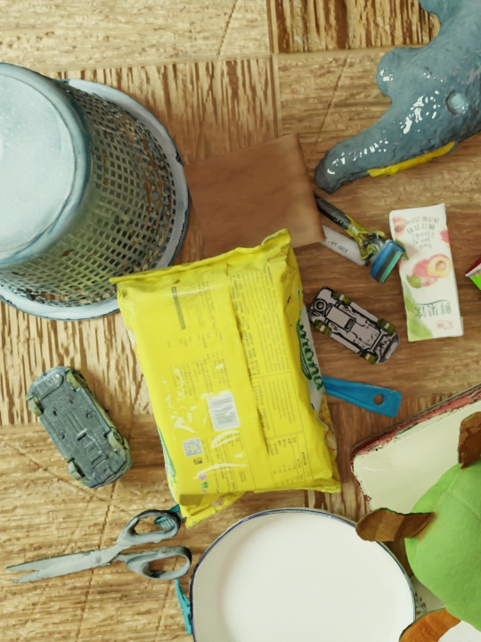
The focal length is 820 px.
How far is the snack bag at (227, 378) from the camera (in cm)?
70.9
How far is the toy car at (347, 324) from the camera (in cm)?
76.5
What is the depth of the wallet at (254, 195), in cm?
75.2
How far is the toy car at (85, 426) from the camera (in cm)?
75.9
